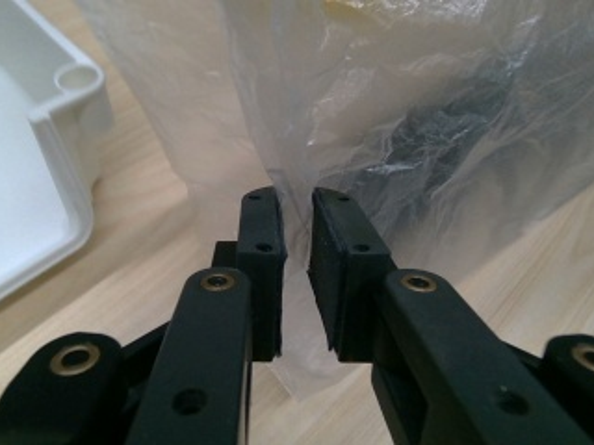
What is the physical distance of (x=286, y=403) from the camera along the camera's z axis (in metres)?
0.177

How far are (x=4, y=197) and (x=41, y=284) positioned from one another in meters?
0.060

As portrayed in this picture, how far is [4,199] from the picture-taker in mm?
207

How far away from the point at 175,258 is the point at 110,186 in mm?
61

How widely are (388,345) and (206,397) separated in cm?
4.0

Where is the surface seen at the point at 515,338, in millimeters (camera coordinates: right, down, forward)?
(109, 58, 210)

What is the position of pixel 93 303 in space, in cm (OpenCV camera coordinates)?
(-9.8, 3.9, 18.6)

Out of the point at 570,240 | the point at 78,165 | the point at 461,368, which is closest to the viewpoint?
the point at 461,368

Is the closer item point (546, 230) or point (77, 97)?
point (77, 97)

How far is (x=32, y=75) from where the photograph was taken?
21.6 cm

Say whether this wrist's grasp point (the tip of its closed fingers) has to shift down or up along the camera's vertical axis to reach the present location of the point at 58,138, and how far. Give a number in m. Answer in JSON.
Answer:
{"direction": "up", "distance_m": 0.035}

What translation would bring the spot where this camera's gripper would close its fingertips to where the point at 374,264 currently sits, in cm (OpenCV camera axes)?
(1.4, 0.6, -2.9)

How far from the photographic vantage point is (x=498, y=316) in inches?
8.48

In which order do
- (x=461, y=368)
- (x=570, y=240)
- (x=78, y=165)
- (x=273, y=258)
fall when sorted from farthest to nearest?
(x=570, y=240), (x=78, y=165), (x=273, y=258), (x=461, y=368)

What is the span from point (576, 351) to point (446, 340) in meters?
0.020

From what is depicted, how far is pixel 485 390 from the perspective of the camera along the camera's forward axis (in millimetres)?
53

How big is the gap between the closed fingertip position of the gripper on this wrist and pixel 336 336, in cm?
3.4

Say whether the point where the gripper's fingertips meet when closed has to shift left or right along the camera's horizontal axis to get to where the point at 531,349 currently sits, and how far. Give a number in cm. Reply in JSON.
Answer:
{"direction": "right", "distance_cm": 11.5}

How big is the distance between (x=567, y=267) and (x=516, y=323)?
0.175 ft

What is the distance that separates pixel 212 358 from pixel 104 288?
0.159 meters

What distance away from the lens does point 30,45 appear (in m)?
0.189

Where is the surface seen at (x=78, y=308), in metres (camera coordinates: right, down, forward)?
(-0.104, 0.041, 0.184)

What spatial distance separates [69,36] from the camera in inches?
11.34

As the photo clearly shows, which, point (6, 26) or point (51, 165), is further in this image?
point (6, 26)

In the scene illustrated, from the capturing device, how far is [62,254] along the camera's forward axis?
175mm

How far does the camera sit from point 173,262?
0.204 meters

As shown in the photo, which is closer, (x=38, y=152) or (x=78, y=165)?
(x=78, y=165)
